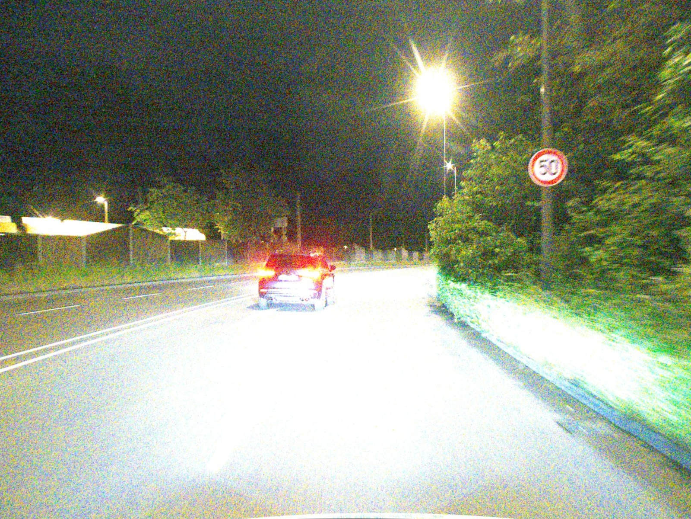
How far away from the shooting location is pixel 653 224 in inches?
411

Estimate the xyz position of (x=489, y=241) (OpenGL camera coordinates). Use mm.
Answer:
(3106, 365, -15020)

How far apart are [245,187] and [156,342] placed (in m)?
39.8

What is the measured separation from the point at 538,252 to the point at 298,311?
6.51m

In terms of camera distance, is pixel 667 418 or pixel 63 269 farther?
pixel 63 269

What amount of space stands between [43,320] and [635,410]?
13.0 m

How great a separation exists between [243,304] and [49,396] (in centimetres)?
1357

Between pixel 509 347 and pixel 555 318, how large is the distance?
253 cm

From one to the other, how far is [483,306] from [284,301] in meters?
5.68

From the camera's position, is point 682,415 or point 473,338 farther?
point 473,338

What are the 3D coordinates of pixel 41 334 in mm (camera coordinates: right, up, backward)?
(-5513, -1301, -12690)

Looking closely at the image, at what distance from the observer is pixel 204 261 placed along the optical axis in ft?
145

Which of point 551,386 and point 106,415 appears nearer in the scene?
point 106,415

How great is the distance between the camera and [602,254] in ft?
35.6

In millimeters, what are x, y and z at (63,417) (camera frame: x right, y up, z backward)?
(-2600, -1387, -6461)

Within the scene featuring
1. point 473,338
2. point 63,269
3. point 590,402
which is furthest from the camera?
point 63,269

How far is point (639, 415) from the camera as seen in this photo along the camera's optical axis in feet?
19.6

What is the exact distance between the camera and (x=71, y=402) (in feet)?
23.6

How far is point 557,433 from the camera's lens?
621cm

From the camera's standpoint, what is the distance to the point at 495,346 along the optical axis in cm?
1208

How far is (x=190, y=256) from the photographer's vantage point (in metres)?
42.9

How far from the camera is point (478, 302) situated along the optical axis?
14916 millimetres

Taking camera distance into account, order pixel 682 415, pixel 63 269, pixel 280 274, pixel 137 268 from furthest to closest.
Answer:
pixel 137 268 > pixel 63 269 > pixel 280 274 > pixel 682 415
